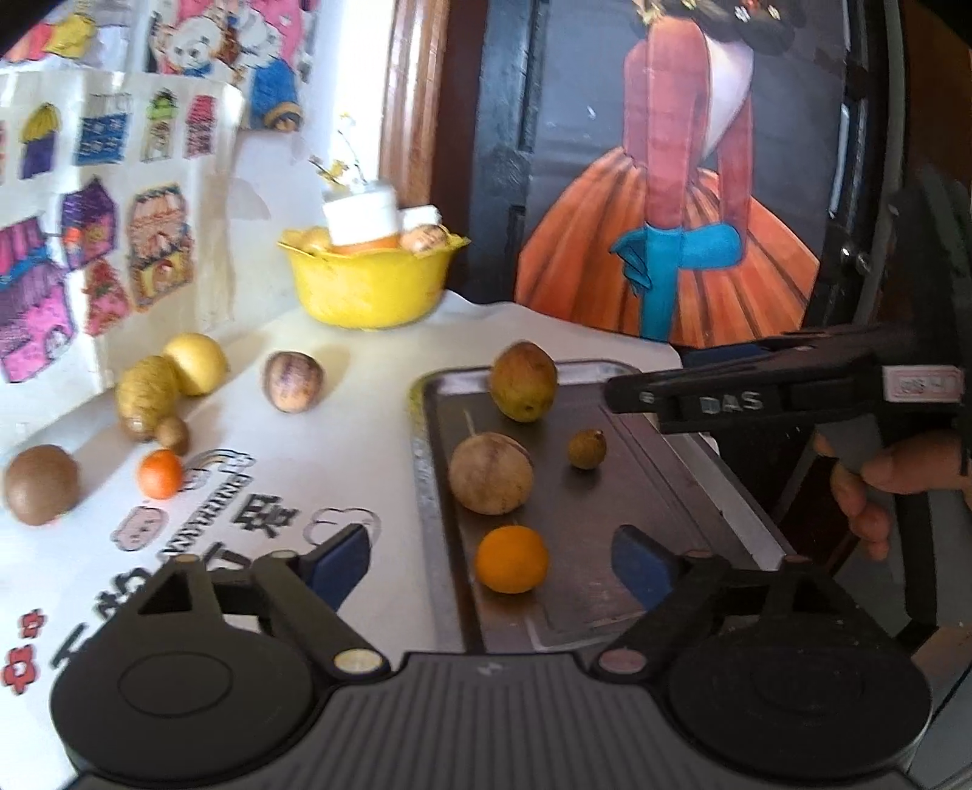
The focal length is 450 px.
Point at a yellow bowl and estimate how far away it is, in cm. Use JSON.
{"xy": [376, 289], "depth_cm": 42.3}
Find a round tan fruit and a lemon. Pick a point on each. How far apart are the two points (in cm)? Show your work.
Round tan fruit: pixel (491, 473), depth ≈ 23.9 cm
Lemon: pixel (197, 358), depth ≈ 31.0 cm
Offset across the image ≈ 25.2 cm
Depth offset = 31.0 - 23.9 = 7.1 cm
Total distance = √(offset across the image² + depth offset²) = √(25.2² + 7.1²) = 26.2 cm
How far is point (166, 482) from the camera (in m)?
0.220
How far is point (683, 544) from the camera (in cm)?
24.0
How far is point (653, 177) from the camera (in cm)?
65.9
